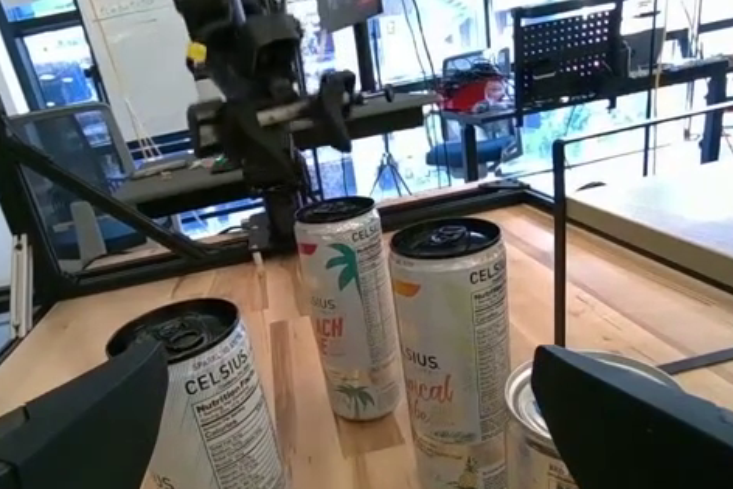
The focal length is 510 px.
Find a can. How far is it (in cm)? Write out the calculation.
Location: (449, 252)
Edge pixels: (402, 365), (508, 361)
Span in the image = sqrt((508 - 402)^2 + (365 - 361)^2) = 106 px
Real span: about 5.3 cm
Depth = focal length * real span / span in the image = 510 * 5.3 / 106 = 25.5 cm
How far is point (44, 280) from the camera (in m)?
0.726
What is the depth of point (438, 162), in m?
3.338
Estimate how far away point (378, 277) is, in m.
0.335
